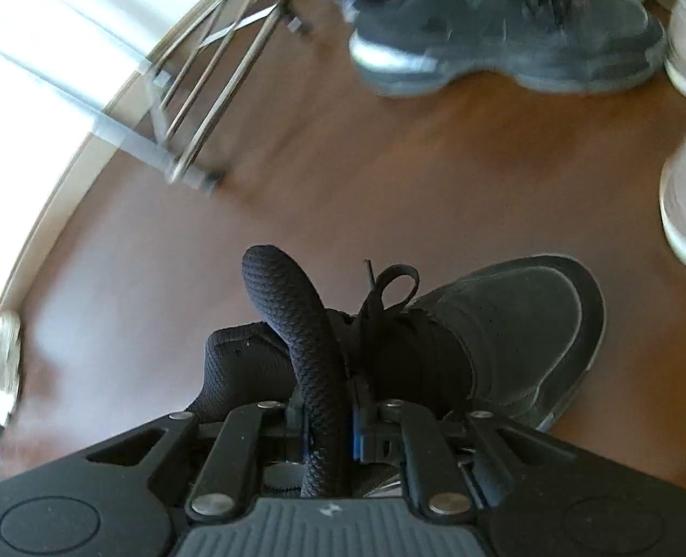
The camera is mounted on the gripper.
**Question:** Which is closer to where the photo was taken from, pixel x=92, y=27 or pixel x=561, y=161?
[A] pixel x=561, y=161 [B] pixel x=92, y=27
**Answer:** A

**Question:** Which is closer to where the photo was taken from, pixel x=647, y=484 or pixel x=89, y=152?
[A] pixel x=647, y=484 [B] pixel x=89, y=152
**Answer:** A

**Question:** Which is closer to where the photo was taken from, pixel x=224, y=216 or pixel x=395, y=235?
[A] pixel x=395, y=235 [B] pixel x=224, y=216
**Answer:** A

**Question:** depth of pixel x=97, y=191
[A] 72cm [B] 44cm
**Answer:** A

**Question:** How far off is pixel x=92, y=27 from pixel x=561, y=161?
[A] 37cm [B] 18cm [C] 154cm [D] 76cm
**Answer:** D

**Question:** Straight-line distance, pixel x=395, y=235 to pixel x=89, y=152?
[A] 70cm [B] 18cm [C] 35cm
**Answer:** A

